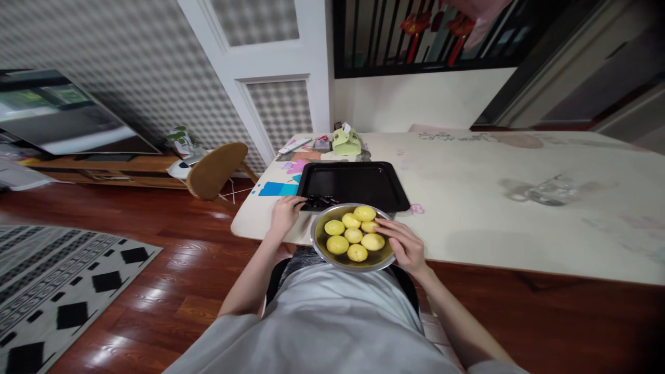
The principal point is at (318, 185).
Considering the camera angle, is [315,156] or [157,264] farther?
[157,264]

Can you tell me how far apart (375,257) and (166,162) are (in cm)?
193.7

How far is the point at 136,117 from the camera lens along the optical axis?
1349 millimetres

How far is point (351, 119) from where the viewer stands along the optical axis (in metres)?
1.286

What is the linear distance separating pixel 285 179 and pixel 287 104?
0.762 meters

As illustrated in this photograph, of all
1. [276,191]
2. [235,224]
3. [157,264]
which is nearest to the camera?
[235,224]

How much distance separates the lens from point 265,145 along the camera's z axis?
52.03 inches

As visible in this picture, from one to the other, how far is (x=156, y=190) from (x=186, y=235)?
2.214 ft

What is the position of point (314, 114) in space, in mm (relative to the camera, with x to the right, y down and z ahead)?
(-23, -604, 1040)

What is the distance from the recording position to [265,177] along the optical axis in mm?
642

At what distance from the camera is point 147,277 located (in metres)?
1.081

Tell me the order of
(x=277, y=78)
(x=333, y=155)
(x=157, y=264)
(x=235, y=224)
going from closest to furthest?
(x=235, y=224)
(x=333, y=155)
(x=277, y=78)
(x=157, y=264)

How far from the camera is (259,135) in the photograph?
1.256m

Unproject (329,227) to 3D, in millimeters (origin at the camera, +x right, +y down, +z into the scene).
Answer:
(27, 132, 388)

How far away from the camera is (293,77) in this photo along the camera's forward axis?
0.871 meters

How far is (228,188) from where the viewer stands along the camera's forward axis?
1770mm

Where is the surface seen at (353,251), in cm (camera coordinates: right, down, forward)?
(7.7, 18.8, 35.2)

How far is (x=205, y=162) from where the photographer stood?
64.6 centimetres

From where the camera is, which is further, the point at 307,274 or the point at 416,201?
the point at 416,201

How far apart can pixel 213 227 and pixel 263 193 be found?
128.2 centimetres

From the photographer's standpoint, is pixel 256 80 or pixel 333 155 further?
pixel 256 80

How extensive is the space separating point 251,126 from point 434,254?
1.371 meters

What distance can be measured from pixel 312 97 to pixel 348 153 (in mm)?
559
